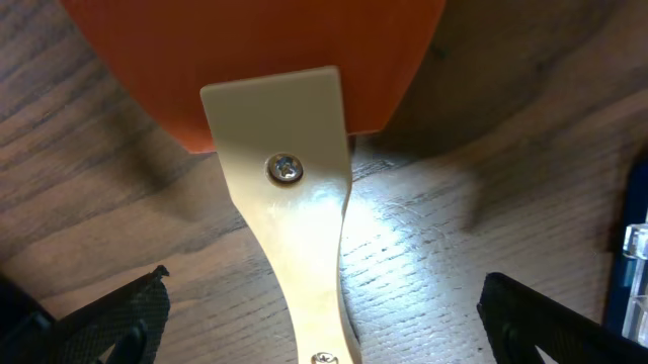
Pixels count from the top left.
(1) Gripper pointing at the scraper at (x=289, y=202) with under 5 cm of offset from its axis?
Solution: yes
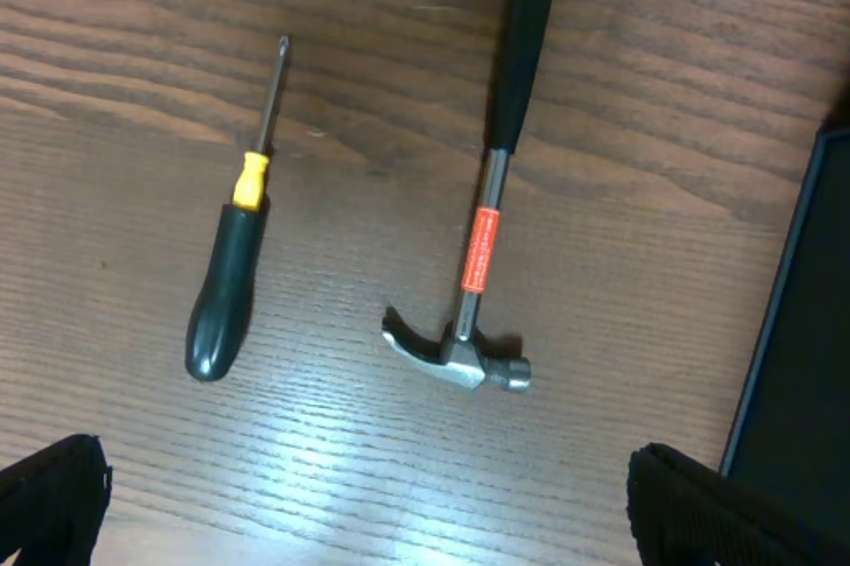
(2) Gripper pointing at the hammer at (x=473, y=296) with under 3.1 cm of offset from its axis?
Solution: no
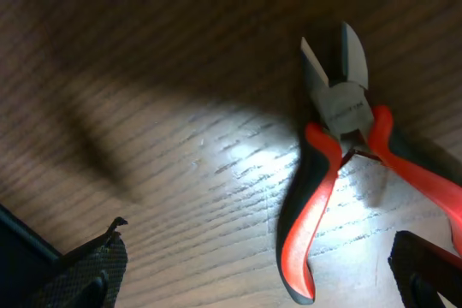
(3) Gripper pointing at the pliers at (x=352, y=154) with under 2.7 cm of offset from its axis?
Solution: no
